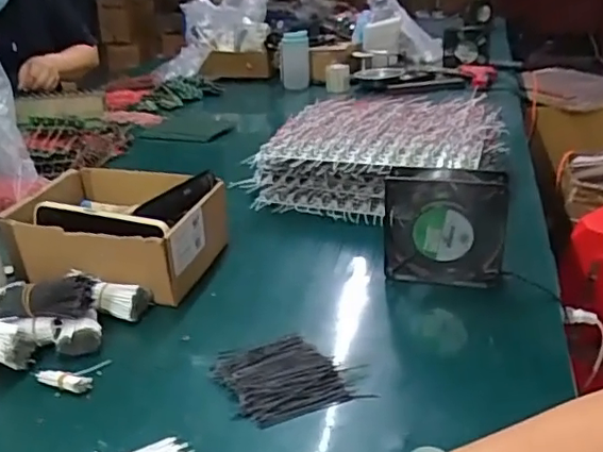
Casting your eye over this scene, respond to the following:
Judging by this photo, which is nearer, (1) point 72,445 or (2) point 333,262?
(1) point 72,445

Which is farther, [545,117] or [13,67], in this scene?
[545,117]

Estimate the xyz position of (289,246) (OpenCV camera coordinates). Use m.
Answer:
(-0.016, 0.025, 0.767)

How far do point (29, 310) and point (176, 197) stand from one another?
222 millimetres

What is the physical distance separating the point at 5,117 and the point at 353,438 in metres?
0.652

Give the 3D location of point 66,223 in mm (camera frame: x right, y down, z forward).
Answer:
(-250, -2, 633)

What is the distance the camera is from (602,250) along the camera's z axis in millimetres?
1297

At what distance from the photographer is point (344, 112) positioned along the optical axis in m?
0.966

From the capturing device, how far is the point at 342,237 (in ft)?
2.595

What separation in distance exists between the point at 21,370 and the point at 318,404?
271mm

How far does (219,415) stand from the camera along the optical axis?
495 mm

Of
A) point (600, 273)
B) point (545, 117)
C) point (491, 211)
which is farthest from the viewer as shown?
point (545, 117)

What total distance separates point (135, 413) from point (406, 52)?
5.172 feet

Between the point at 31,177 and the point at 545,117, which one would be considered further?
the point at 545,117

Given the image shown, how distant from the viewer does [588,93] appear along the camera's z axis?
1.933 meters

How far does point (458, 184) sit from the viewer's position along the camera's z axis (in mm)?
614

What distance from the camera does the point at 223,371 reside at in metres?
0.535

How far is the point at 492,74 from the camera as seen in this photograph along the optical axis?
157.1cm

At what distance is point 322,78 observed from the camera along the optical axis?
163.5 centimetres

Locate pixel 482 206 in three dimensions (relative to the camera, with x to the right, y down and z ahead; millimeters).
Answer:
(178, -19, 621)

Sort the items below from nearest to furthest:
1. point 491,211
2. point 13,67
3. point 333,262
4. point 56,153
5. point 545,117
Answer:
point 491,211
point 333,262
point 56,153
point 13,67
point 545,117

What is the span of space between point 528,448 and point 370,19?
1645 mm

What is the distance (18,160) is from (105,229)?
33.1cm
